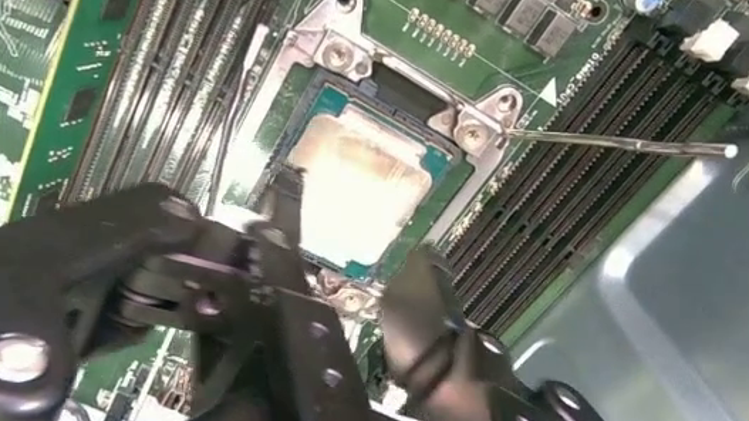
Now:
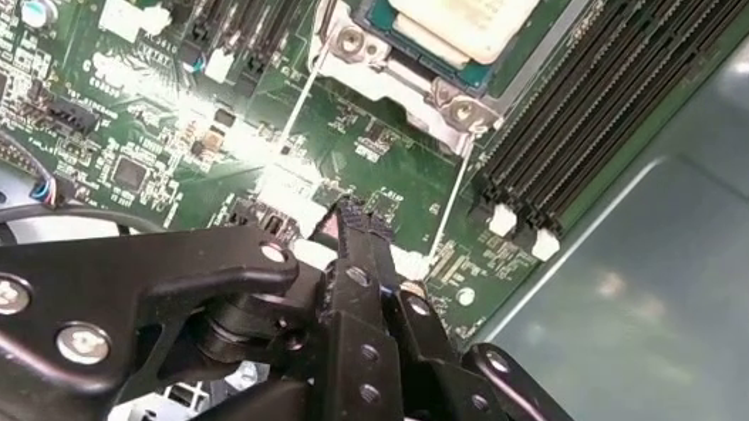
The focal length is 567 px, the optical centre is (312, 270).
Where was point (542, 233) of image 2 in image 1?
hidden
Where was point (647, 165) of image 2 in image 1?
[536, 342]
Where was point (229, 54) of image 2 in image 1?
hidden
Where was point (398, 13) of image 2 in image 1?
hidden
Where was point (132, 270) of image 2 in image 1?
on the gripper
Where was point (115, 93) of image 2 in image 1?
hidden
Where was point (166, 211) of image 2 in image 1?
hidden
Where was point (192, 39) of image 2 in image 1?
hidden
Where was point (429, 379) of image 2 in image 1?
on the gripper
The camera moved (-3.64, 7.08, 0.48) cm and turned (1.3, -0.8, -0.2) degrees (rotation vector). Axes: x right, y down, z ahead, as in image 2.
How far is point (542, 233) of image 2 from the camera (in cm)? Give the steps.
Match in image 1: hidden, so can't triangulate
Depth by eye ≈ 21.2 cm
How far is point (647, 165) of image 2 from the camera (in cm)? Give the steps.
Match in image 1: (536, 342)
Lens distortion: small
Without the rotation = (536, 342) rotated by (-1.3, 0.8, 0.2) degrees = (546, 356)
Shift in y = 356 − 165 = 191 px
Pixels from centre = 356 − 270 = 86 px
Depth = (focal length × move down − pixels from centre × move ahead) / shift = (567 × 7.08 − 86 × 0.48) / 191 = (4014.36 − 41.28) / 191 = 3973.08 / 191 = 20.8 cm
